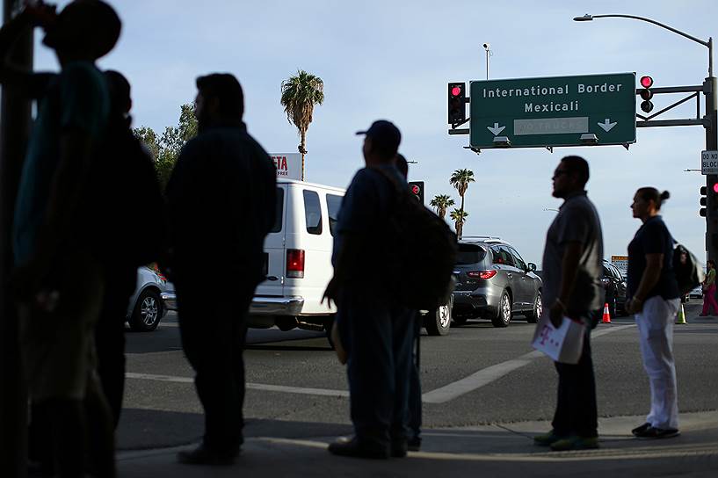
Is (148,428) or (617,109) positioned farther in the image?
(617,109)

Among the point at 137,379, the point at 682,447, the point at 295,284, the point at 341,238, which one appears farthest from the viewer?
the point at 295,284

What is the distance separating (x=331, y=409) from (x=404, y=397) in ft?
7.73

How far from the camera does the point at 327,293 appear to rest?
17.7ft

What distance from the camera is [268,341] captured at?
14.3 meters

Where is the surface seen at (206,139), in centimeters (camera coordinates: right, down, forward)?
(-74, -48, 488)

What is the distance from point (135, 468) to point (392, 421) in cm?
142

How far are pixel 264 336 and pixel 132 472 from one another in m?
10.5

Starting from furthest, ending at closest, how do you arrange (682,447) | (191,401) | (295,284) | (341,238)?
(295,284) → (191,401) → (682,447) → (341,238)

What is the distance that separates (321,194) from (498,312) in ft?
23.8

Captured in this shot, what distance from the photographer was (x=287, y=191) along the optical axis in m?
12.1

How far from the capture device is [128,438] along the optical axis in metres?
6.24

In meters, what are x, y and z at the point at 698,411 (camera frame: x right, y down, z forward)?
(2.75, 1.40, 8.15)

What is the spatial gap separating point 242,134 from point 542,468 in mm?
2449

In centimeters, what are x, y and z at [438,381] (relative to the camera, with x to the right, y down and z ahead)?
(77, 139, 980)

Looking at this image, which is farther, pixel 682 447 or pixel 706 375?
pixel 706 375

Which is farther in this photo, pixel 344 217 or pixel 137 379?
pixel 137 379

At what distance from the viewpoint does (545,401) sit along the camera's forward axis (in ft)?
28.0

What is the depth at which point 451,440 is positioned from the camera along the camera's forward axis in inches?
253

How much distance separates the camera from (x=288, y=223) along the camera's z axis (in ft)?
39.3

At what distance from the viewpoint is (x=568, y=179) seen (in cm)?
630

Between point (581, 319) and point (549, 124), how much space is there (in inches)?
927

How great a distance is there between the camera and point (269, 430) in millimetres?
6770
